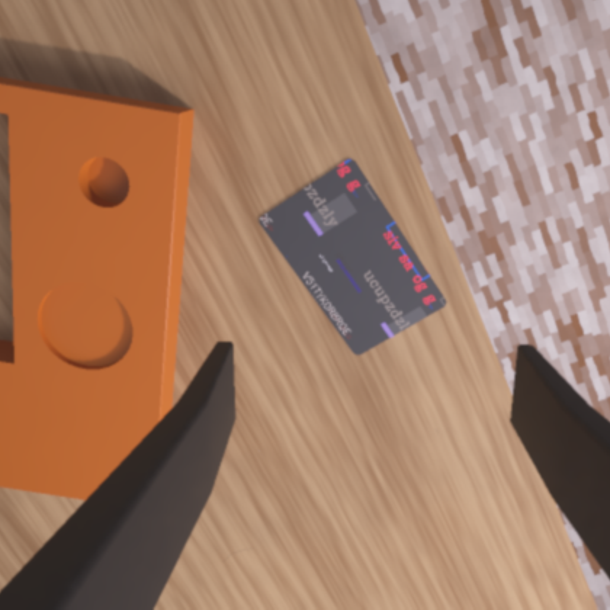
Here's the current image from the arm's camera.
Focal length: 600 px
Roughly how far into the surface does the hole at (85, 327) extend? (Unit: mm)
4 mm
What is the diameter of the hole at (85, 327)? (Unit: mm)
45 mm
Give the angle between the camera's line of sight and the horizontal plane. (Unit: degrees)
66°
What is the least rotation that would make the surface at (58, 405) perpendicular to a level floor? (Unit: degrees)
90°
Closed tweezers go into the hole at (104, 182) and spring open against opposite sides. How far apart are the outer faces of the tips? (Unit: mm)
22 mm
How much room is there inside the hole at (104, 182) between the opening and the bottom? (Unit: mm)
9 mm
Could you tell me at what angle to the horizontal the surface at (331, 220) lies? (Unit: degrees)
0°
